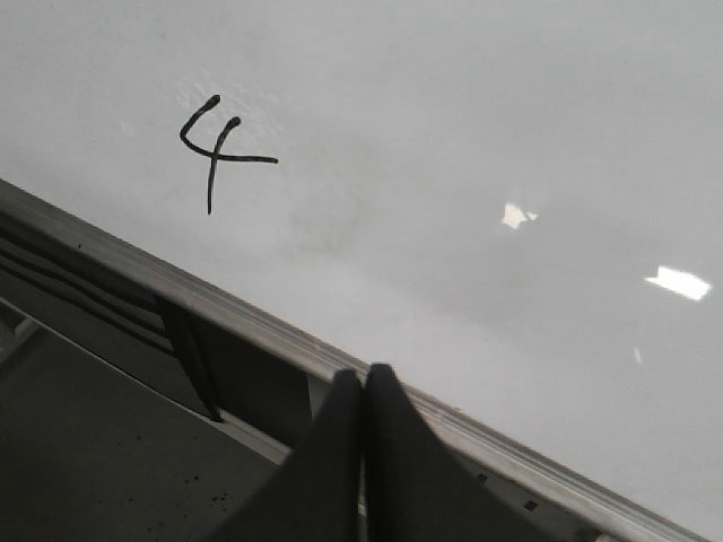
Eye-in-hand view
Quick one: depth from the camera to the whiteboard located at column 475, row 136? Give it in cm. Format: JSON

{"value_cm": 25.7}

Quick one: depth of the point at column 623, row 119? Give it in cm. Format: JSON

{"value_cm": 23.3}

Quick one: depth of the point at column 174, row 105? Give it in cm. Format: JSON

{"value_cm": 31.2}

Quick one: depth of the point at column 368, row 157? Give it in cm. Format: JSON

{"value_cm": 27.7}

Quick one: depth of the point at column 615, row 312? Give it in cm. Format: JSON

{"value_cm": 24.7}

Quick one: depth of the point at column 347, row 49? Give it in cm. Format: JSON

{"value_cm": 27.2}

